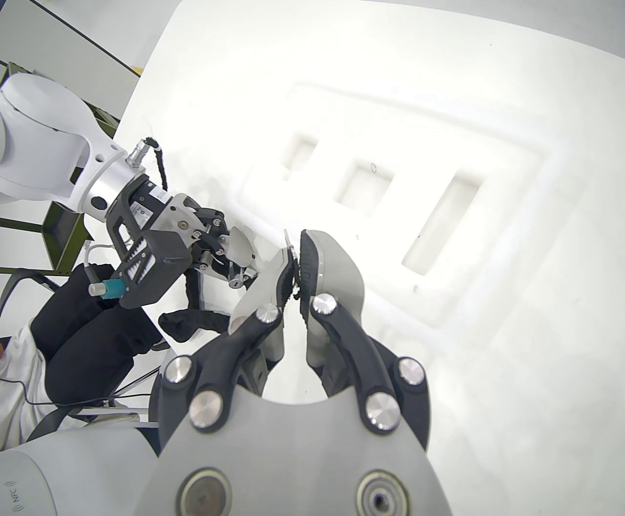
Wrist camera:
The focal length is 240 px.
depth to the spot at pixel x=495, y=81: 22.0 centimetres
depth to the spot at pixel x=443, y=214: 20.7 centimetres
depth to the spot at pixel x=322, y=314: 8.4 centimetres
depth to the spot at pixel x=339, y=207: 24.9 centimetres
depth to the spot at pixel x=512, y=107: 21.2 centimetres
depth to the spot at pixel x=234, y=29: 39.9 centimetres
